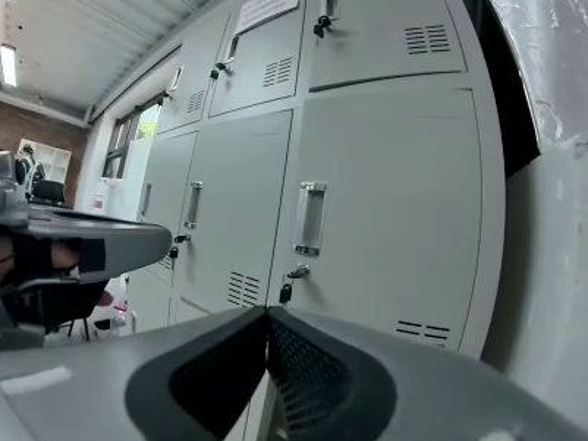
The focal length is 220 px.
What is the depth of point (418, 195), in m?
0.252
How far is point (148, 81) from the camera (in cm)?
234.1
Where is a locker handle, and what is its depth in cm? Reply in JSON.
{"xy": [311, 207], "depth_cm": 32.7}
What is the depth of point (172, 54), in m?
1.956
